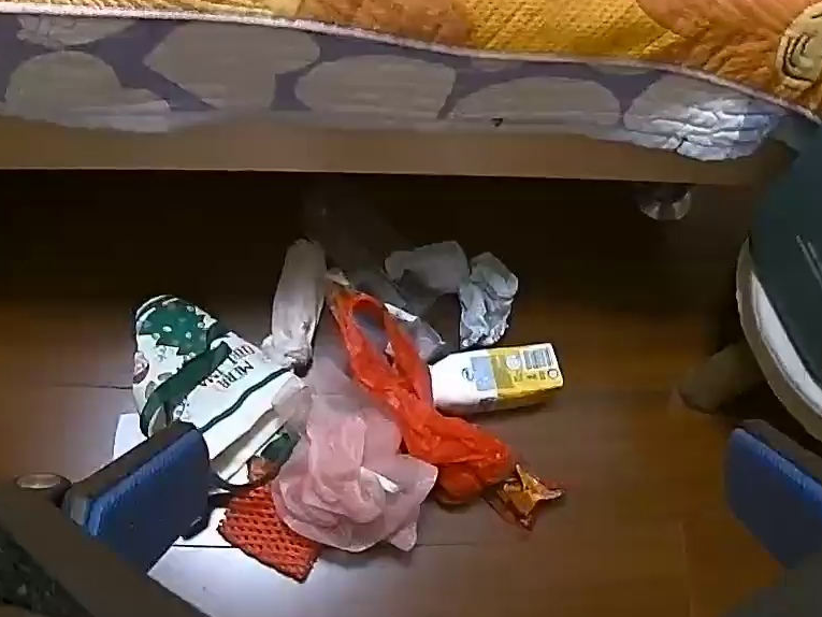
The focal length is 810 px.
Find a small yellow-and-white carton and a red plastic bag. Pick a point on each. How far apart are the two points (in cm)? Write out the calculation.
Small yellow-and-white carton: pixel (500, 376), depth ≈ 71.8 cm
Red plastic bag: pixel (419, 392), depth ≈ 68.0 cm
Difference across the image ≈ 7.0 cm
Depth difference = 71.8 − 68.0 = 3.8 cm
Distance = √(difference across the image² + depth difference²) = √(7.0² + 3.8²) = 8.0 cm
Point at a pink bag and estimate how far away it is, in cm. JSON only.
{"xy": [349, 478], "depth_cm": 58.6}
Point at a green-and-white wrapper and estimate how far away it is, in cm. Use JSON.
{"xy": [204, 371], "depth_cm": 65.2}
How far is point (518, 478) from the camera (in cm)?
70.0
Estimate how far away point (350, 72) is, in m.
0.520
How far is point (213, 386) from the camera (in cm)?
64.3
